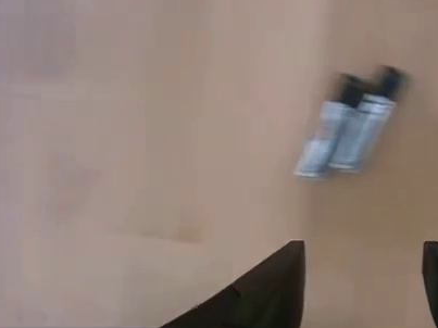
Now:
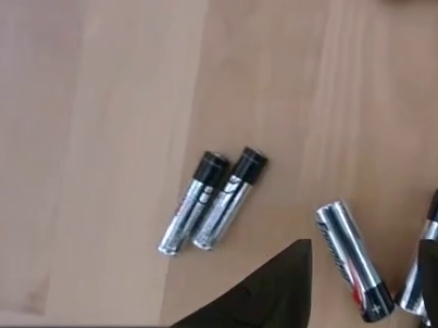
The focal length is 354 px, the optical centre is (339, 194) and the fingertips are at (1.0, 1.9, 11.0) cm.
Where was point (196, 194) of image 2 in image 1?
[331, 117]
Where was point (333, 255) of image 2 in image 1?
out of view
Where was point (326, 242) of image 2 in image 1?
out of view
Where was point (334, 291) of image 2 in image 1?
out of view
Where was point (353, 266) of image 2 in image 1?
out of view
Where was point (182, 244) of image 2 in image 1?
[320, 167]
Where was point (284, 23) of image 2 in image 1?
out of view
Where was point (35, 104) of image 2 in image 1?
[170, 42]
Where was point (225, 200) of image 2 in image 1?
[364, 120]
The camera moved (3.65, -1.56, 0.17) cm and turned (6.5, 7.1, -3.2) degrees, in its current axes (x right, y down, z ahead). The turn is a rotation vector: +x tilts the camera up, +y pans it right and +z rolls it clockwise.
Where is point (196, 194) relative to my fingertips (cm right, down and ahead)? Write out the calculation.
Same point in image 1: (331, 117)
Lens distortion: small
Corrected for the turn = (331, 117) rotated by (-6.5, -7.1, 3.2) degrees = (290, 156)
Disparity in x = 290 − 196 = 94 px
Pixels from centre = 290 − 339 = -49 px
Depth = (focal length × move right − pixels from centre × move ahead) / disparity = (354 × 3.65 − (-49) × 0.17) / 94 = (1292.1 − (-8.33)) / 94 = 1300.43 / 94 = 13.8 cm
Right of the camera = (x − centre x) × depth / focal length = (196 − 339) × 13.8 / 354 = -5.6 cm
Down from the camera = (y − centre y) × depth / focal length = (194 − 194) × 13.8 / 354 = 0.0 cm
Offset = (right, down, depth) − fingertips = (-5.6, 0.0, 13.8) − (1.0, 1.9, 11.0) = (-6.6, -1.9, 2.8) cm
Is that point where the fingertips would close? no
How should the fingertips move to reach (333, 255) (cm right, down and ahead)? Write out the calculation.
Same point in image 1: out of view, so can't triangulate
Depth ≈ 13.7 cm
Right of the camera = (x − centre x) × depth / focal length = (333 − 339) × 13.7 / 354 = -0.2 cm
Down from the camera = (y − centre y) × depth / focal length = (255 − 194) × 13.7 / 354 = 2.4 cm
Offset = (right, down, depth) − fingertips = (-0.2, 2.4, 13.7) − (1.0, 1.9, 11.0) = (-1.2, 0.5, 2.7) cm
Is that point where the fingertips would close? no
